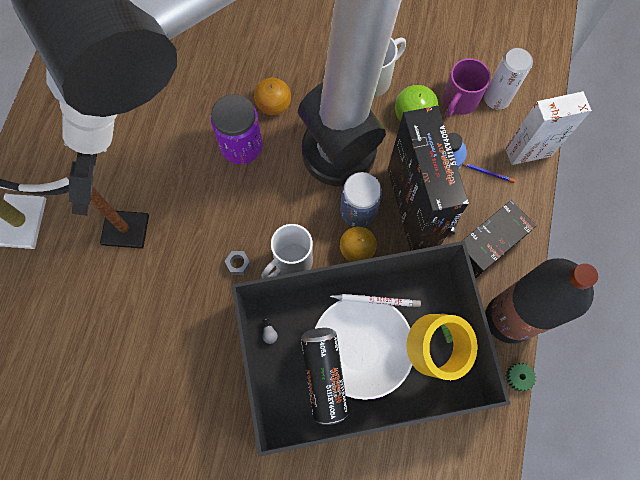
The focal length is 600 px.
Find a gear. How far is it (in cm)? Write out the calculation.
Pixel: (516, 379)
Edge pixels: (517, 364), (525, 390)
Apparent span = sqrt((525 - 517)^2 + (390 - 364)^2) = 27 px
Real span ≈ 4.3 cm
Distance from the camera = focal length * real span / apparent span = 600 * 4.3 / 27 = 95.6 cm
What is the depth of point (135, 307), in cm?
105.4
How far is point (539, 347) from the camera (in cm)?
177.4
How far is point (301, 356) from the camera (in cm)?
102.8
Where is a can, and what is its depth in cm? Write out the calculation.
Pixel: (324, 375)
Edge pixels: (317, 328), (332, 423)
Apparent span = sqrt((332 - 317)^2 + (423 - 328)^2) = 96 px
Real span ≈ 13.9 cm
Distance from the camera = focal length * real span / apparent span = 600 * 13.9 / 96 = 86.9 cm
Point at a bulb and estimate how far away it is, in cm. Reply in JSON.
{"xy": [268, 332], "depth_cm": 101.5}
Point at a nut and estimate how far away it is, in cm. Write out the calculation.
Pixel: (234, 256)
Edge pixels: (232, 251), (243, 274)
Apparent span = sqrt((243 - 232)^2 + (274 - 251)^2) = 25 px
Real span ≈ 4.7 cm
Distance from the camera = focal length * real span / apparent span = 600 * 4.7 / 25 = 112.8 cm
